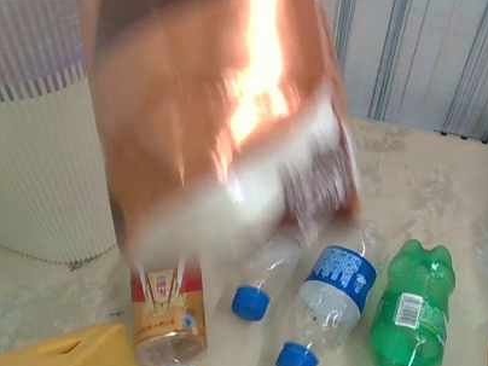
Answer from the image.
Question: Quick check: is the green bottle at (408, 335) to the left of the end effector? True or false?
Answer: false

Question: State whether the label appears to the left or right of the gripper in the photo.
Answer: right

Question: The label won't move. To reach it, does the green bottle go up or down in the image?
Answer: up

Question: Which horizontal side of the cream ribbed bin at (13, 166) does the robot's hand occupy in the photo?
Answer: right

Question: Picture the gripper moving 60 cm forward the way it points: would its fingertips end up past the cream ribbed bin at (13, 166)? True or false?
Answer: true

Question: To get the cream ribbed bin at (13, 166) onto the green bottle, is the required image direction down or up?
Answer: down

